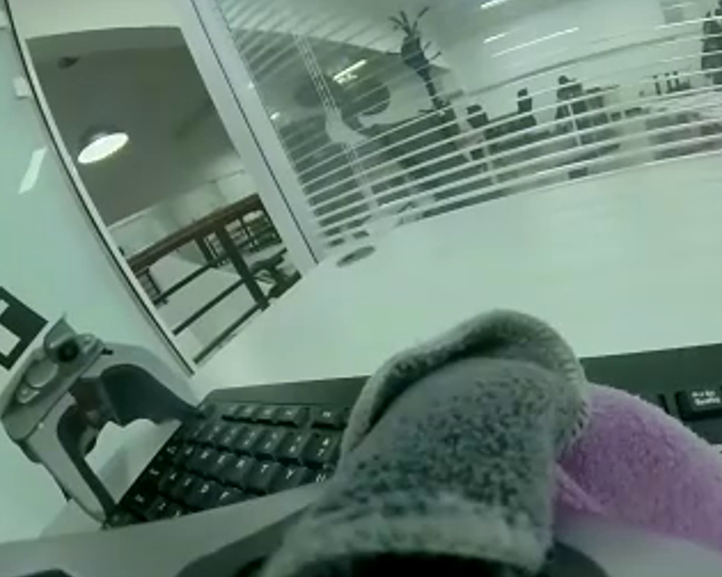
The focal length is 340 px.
Prompt: Tell me the distance between the camera and point (418,262). Report lengths in centimetres.
Response: 40.4cm

Prompt: Depth to point (131,390), please. Report lengths in centimetres.
Response: 27.7cm

Prompt: Give me the depth of point (647,470). Report lengths in centimetres.
Response: 7.0cm

